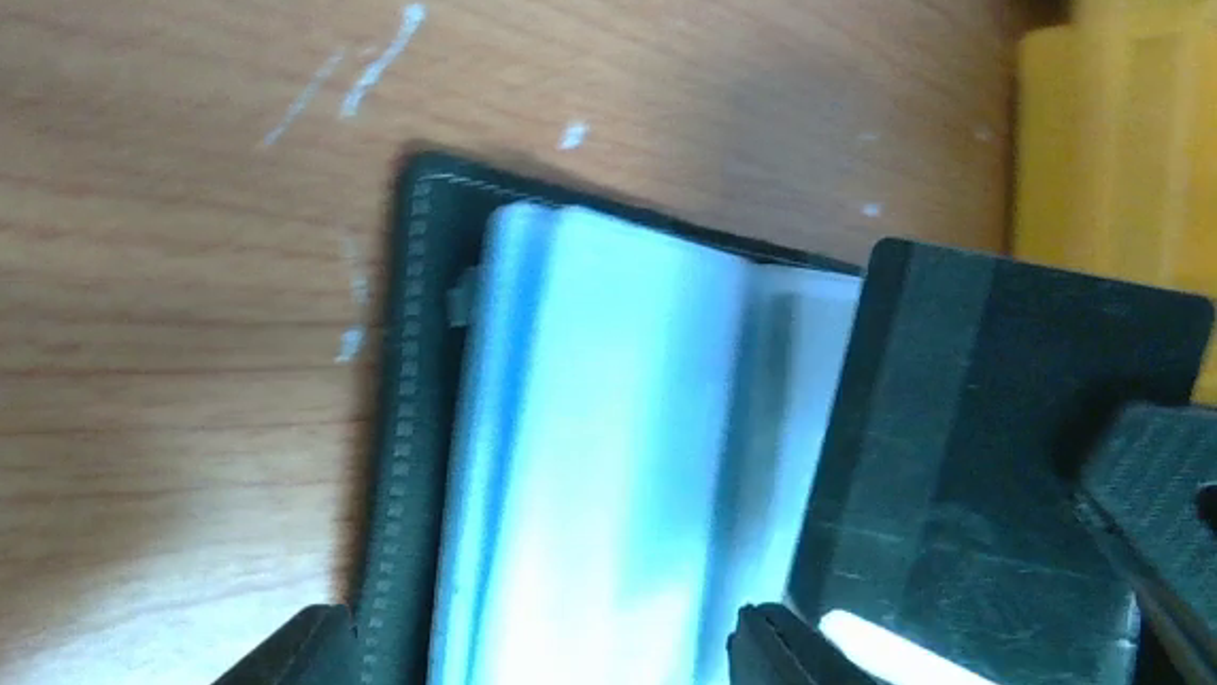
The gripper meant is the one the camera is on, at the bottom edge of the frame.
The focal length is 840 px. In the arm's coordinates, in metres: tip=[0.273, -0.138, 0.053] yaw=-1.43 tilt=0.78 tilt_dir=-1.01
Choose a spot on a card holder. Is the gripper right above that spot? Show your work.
Card holder: pixel (447, 194)
Going straight down, the gripper lands at: (370, 561)
Offset right in the picture ≈ 0.015 m
Offset up in the picture ≈ 0.053 m
Picture right, in the arm's axes = (cos(yaw), sin(yaw)) = (cos(-1.43), sin(-1.43)) = (0.140, -0.990)
Picture up, in the arm's axes = (-sin(yaw), cos(yaw)) = (0.990, 0.140)
Move = offset right × picture right + offset up × picture up = 0.015 × (0.140, -0.990) + 0.053 × (0.990, 0.140) = (0.055, -0.007) m
Target = tip + move = (0.273, -0.138) + (0.055, -0.007) = (0.328, -0.145) m
Length of the move = √(0.055² + (-0.007)²) = 0.055 m
Lined up (within 0.02 m)? 0.055 ≥ 0.02, so no
